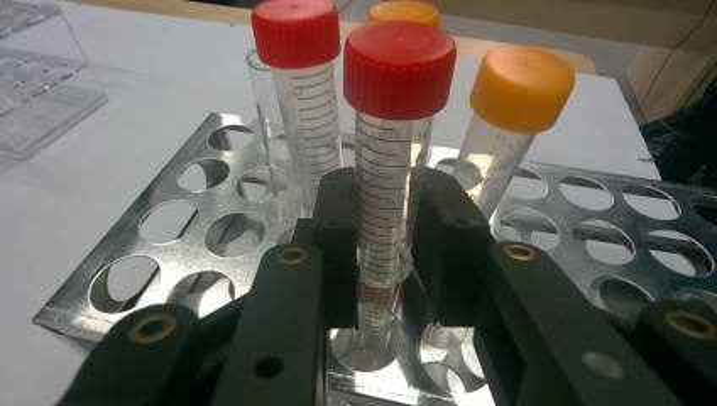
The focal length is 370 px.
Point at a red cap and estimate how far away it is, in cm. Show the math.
Location: (295, 24)
Endpoints: (254, 34), (339, 34)
Size in pixels = 339 − 254 = 85 px
Actual size ≈ 2.0 cm
Depth = focal length × actual size / size in pixels = 370 × 2.0 / 85 = 8.7 cm
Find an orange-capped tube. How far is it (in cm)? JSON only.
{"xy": [523, 83], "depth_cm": 7.8}
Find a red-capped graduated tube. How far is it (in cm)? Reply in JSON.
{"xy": [386, 75], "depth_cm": 5.4}
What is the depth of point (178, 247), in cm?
11.2
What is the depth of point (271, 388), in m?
0.046
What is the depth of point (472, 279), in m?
0.077
